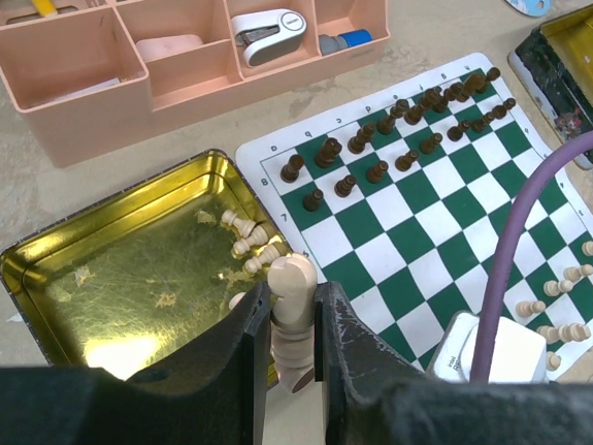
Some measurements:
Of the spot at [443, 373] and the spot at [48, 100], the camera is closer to the spot at [443, 373].
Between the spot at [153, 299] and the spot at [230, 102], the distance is 18.1 centimetres.
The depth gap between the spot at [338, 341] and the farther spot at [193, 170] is 26.1 centimetres.
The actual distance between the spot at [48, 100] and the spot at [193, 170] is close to 13.1 centimetres.
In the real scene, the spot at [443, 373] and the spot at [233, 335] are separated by 15.2 centimetres, point to point.
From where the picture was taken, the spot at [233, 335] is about 9.9 centimetres away.
